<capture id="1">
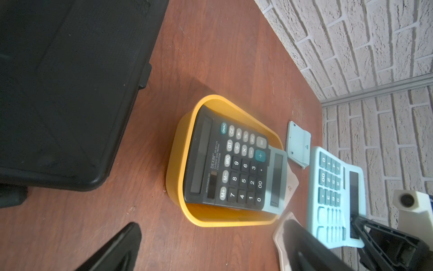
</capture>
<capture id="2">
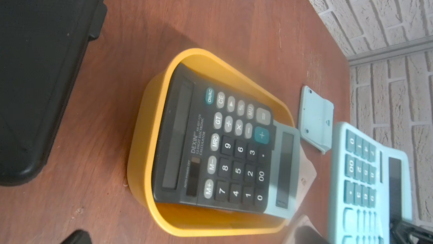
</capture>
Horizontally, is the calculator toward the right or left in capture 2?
right
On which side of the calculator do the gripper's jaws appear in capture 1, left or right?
left
